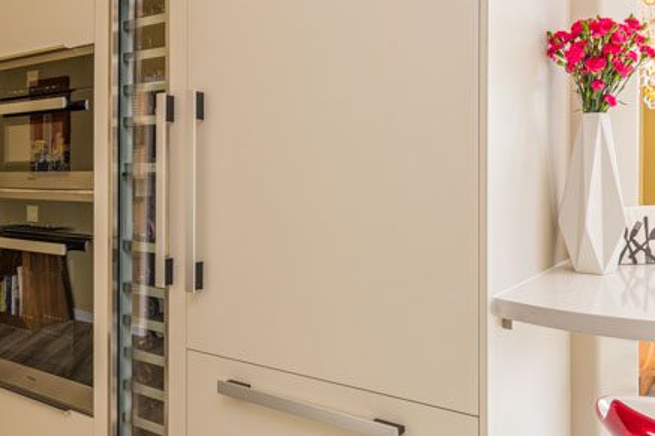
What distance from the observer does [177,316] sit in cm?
208

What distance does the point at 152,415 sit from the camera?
224 cm

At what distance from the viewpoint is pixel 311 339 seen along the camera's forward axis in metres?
1.70

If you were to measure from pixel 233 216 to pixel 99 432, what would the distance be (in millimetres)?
979

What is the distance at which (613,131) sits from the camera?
1.90m

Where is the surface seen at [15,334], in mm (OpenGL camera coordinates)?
(-1169, -440, -2741)

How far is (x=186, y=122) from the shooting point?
6.41ft

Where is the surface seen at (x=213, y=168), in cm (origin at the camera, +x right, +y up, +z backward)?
(-32, 14, -195)

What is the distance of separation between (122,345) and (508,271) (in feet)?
4.58

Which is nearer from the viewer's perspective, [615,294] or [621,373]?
[615,294]

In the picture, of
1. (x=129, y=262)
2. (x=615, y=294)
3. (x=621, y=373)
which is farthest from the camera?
(x=129, y=262)

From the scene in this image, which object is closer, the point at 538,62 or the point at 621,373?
the point at 538,62

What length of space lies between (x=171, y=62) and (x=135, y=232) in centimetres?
58

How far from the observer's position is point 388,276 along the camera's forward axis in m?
1.52

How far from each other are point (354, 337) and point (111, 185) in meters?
1.11

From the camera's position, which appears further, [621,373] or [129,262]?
[129,262]

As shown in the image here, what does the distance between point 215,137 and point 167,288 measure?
51 centimetres

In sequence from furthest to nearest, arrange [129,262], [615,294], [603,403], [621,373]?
1. [129,262]
2. [621,373]
3. [603,403]
4. [615,294]

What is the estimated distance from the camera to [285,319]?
1.76 meters

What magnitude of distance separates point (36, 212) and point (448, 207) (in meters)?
1.85

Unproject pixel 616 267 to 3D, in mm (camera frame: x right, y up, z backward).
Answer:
(783, -135, -1726)

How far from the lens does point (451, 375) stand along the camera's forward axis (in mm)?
1417

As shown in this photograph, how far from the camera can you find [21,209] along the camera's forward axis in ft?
8.99
